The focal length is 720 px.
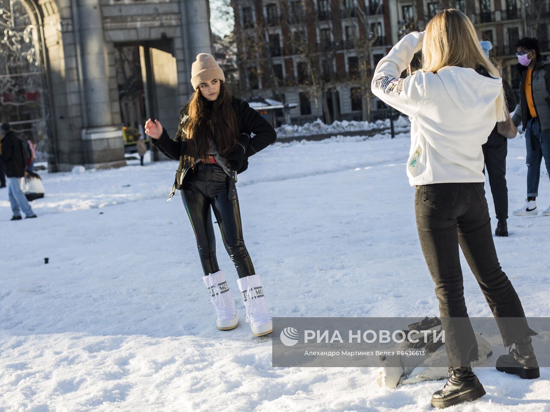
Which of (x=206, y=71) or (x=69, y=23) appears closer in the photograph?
(x=206, y=71)

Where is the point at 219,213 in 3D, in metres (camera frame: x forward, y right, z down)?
(4.71, -0.36, 0.05)

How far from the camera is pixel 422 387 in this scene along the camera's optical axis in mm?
3495

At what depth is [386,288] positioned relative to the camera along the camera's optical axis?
5394 mm

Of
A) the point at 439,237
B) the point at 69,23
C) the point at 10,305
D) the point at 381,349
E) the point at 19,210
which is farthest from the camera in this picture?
the point at 69,23

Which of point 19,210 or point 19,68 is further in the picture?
point 19,68

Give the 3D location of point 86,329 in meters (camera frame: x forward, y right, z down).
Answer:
(5.15, -1.34, 0.88)

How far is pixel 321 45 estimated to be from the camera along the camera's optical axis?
175 ft

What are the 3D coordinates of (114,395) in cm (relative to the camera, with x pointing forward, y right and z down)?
(379, -84, 99)

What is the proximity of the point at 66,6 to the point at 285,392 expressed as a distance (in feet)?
64.4

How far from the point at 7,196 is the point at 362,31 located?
159 feet

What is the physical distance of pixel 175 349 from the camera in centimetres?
445

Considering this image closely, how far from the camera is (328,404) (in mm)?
3392

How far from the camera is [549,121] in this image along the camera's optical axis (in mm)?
7617

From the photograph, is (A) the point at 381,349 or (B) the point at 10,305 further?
(B) the point at 10,305

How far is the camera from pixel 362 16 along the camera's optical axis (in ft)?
159

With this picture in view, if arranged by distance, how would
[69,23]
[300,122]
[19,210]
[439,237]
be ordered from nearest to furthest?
1. [439,237]
2. [19,210]
3. [69,23]
4. [300,122]

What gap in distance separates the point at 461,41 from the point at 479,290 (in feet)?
8.25

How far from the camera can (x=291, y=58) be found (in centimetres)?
6166

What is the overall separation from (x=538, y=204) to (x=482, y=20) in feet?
181

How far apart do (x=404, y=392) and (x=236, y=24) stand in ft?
154

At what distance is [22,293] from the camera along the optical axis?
6.40m

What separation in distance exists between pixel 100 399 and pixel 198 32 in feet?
63.5
